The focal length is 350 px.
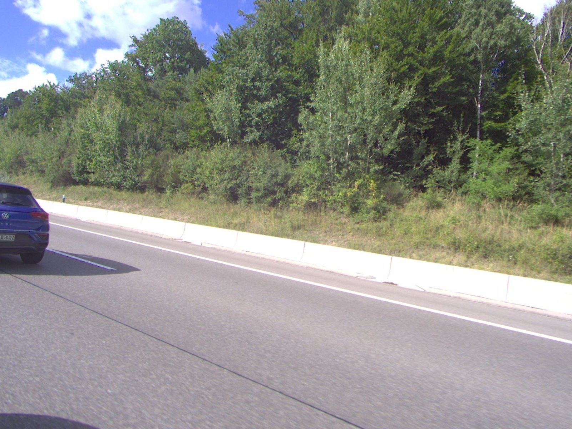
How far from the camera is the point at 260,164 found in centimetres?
2205

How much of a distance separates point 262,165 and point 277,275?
1294cm

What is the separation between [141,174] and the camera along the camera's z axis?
29346 mm

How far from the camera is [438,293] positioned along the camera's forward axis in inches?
406

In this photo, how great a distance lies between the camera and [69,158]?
3758 centimetres

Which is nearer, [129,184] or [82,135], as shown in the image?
[129,184]

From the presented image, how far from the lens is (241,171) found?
23696 mm

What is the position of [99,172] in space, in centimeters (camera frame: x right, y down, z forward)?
(-1713, -369, 3317)

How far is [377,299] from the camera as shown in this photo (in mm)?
8345

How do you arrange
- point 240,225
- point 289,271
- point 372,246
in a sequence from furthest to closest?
point 240,225, point 372,246, point 289,271

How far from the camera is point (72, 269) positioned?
7.40 m

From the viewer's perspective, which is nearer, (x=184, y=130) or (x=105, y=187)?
(x=105, y=187)

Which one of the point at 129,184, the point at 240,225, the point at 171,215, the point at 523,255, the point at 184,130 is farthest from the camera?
the point at 184,130

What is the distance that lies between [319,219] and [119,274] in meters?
13.4

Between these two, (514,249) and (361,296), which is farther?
(514,249)

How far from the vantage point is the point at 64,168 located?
119ft

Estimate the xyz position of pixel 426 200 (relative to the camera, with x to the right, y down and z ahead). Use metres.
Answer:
(7.05, -0.66, 17.45)

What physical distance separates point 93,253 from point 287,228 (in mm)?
10946

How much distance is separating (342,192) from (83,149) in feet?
89.4

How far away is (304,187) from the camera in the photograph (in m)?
21.2

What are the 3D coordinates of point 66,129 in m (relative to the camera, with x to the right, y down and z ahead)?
(-26.39, -9.87, 43.74)

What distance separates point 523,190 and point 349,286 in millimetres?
20407

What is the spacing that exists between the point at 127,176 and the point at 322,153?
62.1 feet
